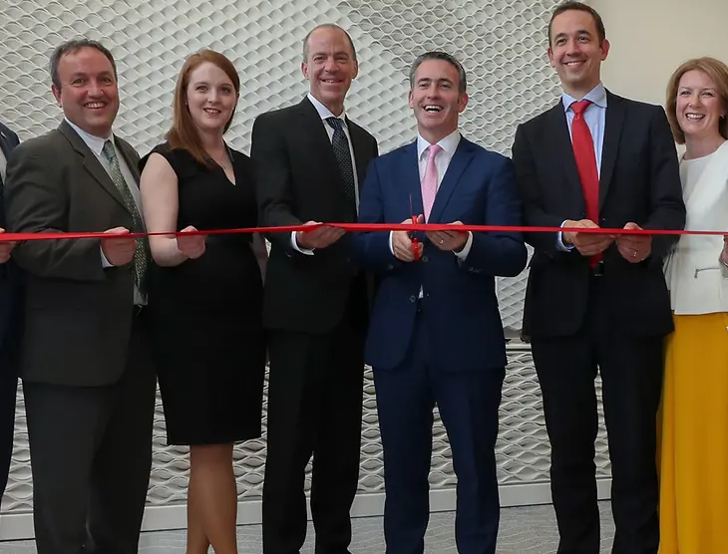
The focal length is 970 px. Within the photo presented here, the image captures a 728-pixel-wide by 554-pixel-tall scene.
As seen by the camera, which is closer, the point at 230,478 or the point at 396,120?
the point at 230,478

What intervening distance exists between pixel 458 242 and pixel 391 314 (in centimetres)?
39

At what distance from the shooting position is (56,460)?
11.0 feet

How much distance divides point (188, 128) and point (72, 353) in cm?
87

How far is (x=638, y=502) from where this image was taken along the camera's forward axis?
324cm

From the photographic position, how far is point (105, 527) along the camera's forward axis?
12.3 feet

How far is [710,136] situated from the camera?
11.1 ft

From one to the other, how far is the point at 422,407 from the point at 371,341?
0.93ft

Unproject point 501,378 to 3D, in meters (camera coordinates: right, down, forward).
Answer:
(0.47, 0.35, 3.31)

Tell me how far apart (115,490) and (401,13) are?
344 cm

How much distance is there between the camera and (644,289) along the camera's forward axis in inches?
125

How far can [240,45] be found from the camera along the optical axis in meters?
5.70

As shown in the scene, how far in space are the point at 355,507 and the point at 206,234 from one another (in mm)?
2503

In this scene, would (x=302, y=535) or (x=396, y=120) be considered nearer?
(x=302, y=535)

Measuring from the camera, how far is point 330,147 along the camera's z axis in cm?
361

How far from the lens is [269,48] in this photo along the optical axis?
5743 mm

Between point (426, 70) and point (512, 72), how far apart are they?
2930mm

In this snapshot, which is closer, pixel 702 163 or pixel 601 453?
pixel 702 163

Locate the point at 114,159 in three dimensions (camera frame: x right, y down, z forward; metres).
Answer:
(-0.89, -0.42, 3.61)

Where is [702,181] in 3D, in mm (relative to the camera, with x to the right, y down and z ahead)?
(1201, -339, 3337)

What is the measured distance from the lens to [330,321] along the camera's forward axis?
11.3ft
